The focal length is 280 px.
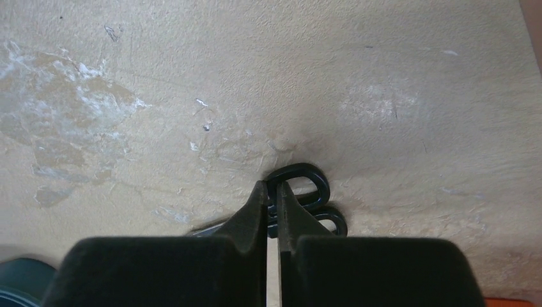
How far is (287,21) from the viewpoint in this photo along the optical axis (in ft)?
0.341

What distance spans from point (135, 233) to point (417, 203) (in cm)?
17.9

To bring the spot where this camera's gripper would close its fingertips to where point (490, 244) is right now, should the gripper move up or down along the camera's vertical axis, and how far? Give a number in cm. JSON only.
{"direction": "down", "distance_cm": 3.8}

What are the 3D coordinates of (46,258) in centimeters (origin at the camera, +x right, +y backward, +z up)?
(-17.9, -21.5, -7.9)

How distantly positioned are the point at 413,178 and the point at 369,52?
72 mm

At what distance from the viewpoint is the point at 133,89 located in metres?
0.124

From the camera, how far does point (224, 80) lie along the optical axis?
119 millimetres

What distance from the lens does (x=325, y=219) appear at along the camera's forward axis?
0.159 m

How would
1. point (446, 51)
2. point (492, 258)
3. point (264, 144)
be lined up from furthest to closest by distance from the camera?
point (492, 258), point (264, 144), point (446, 51)

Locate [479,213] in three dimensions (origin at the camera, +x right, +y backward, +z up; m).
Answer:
(0.115, -0.155, -0.031)

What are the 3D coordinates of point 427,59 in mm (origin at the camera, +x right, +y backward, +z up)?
(59, -108, 39)

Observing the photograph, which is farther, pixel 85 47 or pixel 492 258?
pixel 492 258

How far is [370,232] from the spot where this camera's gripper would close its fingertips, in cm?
7.0

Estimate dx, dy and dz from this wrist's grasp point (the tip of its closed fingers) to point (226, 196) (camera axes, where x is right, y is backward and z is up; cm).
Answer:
(-2.7, -1.1, -0.7)

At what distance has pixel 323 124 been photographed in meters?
0.129

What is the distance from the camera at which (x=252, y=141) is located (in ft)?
0.449

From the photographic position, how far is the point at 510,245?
0.170m

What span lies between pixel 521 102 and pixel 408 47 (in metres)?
0.057

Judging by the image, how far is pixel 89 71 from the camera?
120 millimetres

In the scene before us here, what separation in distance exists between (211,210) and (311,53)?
10.8 centimetres

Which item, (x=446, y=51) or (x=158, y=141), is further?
(x=158, y=141)

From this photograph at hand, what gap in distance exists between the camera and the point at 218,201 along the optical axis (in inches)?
6.42

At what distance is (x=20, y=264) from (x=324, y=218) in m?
0.233

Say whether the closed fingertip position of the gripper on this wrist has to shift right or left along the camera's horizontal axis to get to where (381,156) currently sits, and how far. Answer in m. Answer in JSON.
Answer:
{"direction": "right", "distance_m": 0.054}

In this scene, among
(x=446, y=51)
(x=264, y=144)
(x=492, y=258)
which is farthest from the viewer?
(x=492, y=258)

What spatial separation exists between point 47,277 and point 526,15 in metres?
0.325
